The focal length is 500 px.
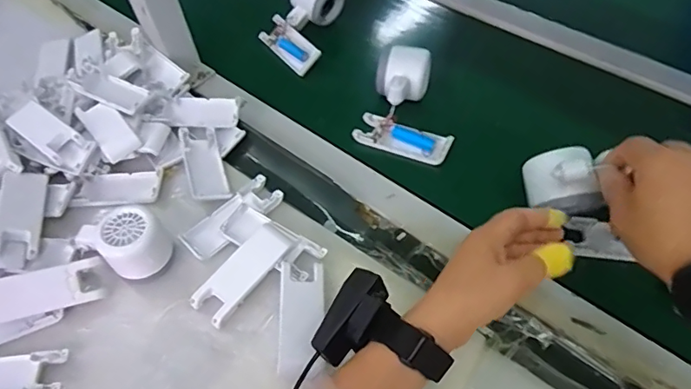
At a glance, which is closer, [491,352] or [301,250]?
[491,352]

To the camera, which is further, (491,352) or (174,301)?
(174,301)

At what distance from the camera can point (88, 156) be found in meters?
0.52

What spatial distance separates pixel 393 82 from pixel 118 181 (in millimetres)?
319

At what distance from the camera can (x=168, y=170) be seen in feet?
1.80

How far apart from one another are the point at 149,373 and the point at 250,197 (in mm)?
193

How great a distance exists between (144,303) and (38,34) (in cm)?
47.6

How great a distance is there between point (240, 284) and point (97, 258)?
137mm

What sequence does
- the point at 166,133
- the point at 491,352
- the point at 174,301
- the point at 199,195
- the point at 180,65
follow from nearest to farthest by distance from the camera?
the point at 491,352 → the point at 174,301 → the point at 199,195 → the point at 166,133 → the point at 180,65

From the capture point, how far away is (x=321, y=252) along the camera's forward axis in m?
0.46

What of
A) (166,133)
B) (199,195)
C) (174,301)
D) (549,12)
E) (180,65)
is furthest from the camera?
(549,12)

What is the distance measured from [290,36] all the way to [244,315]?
1.278ft

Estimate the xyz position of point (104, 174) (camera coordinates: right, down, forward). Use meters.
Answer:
(-0.260, -0.020, 0.545)

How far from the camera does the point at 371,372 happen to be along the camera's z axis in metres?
0.34

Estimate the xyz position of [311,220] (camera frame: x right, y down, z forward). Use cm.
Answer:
(-3.5, 2.7, 50.6)

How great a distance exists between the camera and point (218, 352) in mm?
425

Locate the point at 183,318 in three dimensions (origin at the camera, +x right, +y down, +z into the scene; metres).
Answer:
(-0.147, 0.113, 0.447)

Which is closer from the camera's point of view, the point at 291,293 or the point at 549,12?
the point at 291,293

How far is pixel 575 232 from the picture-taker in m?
0.48

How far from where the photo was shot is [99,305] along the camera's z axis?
0.46m

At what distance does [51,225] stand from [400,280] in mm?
357

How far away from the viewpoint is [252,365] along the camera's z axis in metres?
0.41

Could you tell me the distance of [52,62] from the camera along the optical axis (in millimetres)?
688
